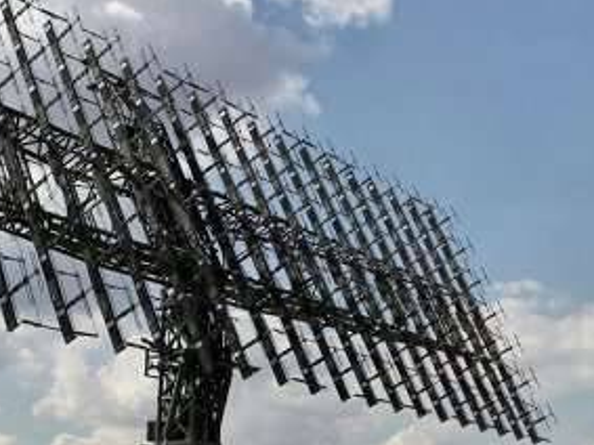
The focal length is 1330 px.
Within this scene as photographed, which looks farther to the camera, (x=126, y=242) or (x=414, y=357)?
(x=414, y=357)

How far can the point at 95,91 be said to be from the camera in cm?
2918

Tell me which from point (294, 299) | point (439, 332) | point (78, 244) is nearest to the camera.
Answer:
point (78, 244)

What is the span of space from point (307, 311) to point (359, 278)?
15.1 ft

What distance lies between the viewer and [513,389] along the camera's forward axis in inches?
1656

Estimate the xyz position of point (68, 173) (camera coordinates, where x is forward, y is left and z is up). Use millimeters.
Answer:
(27442, 4775, 1027)

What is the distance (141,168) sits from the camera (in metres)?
28.6

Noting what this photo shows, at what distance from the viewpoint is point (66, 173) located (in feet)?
89.4

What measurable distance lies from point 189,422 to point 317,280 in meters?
7.18

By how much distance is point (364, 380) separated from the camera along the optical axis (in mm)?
32545

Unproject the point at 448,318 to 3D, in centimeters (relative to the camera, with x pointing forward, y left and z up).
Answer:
(4045, -456, -290)

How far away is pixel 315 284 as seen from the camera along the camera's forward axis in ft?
107

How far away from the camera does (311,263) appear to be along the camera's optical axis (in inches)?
1299

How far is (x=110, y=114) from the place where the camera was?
95.5 ft

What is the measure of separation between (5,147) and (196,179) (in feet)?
17.0

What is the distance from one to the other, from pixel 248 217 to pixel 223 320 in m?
3.85

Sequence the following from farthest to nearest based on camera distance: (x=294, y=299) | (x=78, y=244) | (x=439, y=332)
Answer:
(x=439, y=332) > (x=294, y=299) > (x=78, y=244)

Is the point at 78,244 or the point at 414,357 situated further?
the point at 414,357

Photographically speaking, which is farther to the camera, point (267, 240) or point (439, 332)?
point (439, 332)

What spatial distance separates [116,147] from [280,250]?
5.56m

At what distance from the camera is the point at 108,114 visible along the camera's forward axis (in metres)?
29.1

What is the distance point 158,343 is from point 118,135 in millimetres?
4807

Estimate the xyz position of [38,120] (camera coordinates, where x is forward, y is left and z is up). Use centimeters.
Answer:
(2686, 528, 208)
